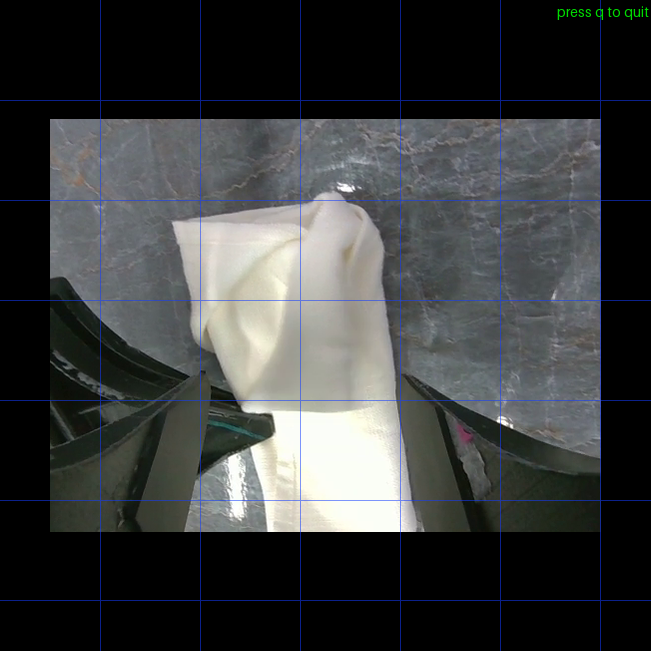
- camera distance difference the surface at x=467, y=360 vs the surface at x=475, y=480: 81 millimeters.
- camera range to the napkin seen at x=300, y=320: 151 millimeters.
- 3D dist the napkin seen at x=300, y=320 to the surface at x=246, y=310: 28 millimeters.
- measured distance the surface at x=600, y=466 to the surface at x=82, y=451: 97 millimeters.
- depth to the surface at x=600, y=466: 67 millimeters.
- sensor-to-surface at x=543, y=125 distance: 128 millimeters.
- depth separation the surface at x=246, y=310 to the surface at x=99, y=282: 69 millimeters.
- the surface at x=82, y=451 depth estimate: 77 millimeters.
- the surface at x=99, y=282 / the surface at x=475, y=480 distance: 236 millimeters.
